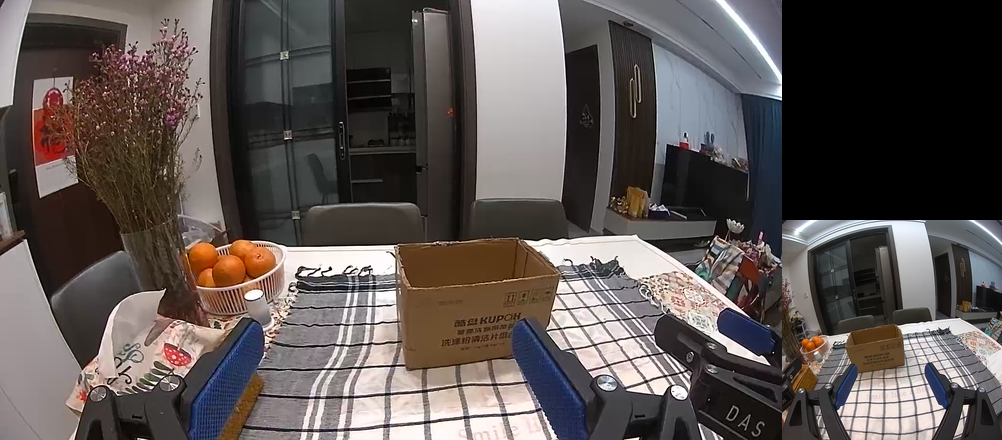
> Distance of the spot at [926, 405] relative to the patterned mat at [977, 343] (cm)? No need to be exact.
53 cm
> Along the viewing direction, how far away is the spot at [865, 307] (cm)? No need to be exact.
353 cm
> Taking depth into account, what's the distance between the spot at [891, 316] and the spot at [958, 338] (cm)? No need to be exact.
149 cm
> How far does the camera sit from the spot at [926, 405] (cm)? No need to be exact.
26 cm
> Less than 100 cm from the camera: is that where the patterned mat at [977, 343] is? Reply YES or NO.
YES
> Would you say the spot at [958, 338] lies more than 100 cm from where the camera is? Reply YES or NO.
NO
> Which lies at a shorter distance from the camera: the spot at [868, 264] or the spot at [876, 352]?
the spot at [876, 352]
